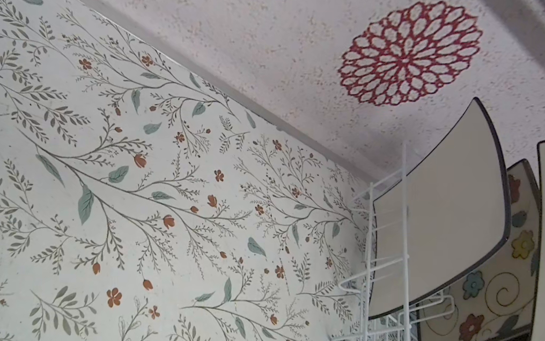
From the viewpoint of this photo, the plates located at column 439, row 220 are 20 in away.
Between the surface at column 117, row 9 and the plates located at column 439, row 220, the distance is 19 in.
In camera coordinates, the surface at column 123, row 281 has a depth of 13 in.
From the lens, the surface at column 303, row 261 is about 21 in away.
When the surface at column 195, row 247 and the surface at column 412, row 140 are compared by camera distance, the farther is the surface at column 412, row 140.
From the lens, the surface at column 328, row 323 is about 20 in away.
The depth at the surface at column 377, row 28 is 22 in.
Along the camera's viewing axis, the surface at column 117, row 9 is 19 in out.
